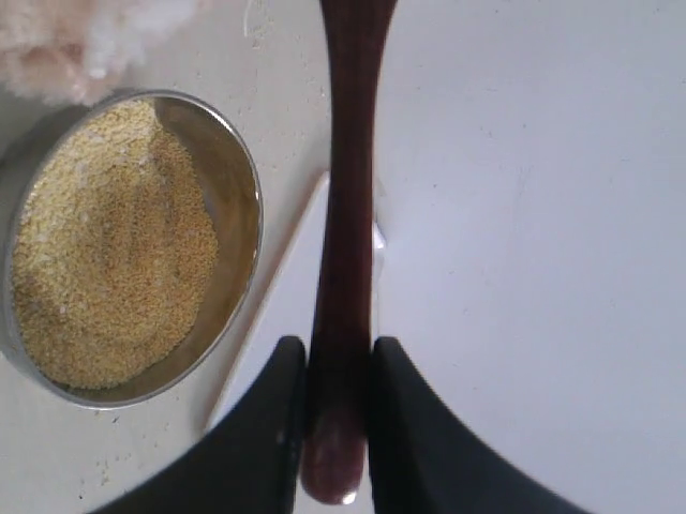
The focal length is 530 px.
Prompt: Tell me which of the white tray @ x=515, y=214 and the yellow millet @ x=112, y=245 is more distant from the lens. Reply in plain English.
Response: Looks like the white tray.

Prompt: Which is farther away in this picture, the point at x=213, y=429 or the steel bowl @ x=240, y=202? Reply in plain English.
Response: Farther: the steel bowl @ x=240, y=202

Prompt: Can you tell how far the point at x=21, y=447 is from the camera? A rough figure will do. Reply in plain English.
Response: Its depth is about 262 millimeters.

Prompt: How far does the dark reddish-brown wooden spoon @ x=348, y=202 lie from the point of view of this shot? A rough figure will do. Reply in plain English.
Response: Somewhere near 106 millimeters.

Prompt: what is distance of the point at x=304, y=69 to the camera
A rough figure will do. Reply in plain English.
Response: Estimated at 408 millimeters.

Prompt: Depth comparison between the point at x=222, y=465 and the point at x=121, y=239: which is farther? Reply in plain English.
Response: The point at x=121, y=239 is the more distant one.

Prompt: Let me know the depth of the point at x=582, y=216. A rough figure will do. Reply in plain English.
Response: 461 millimeters or so.

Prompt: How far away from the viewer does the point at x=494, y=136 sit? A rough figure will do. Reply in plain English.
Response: I'd estimate 472 millimeters.

